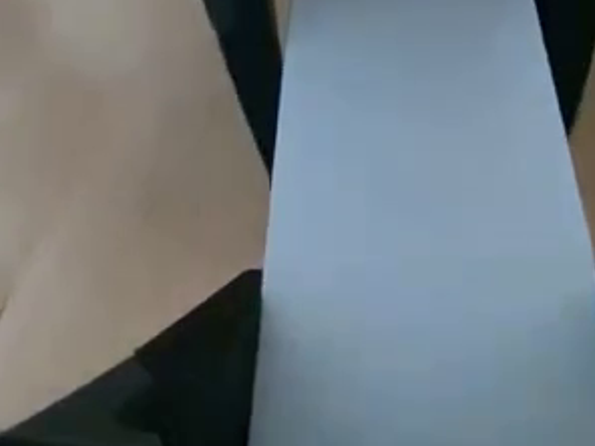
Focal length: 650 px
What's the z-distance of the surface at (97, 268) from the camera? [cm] 17.7 centimeters, roughly.
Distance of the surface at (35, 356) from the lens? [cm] Looks like 16.5 centimeters.
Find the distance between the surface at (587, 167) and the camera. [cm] The camera is 16.3 centimeters from the surface at (587, 167).
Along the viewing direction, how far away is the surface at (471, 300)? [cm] Roughly 9.2 centimeters.
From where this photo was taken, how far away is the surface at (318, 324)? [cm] About 9.4 centimeters.
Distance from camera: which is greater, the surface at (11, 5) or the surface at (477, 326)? The surface at (11, 5) is more distant.
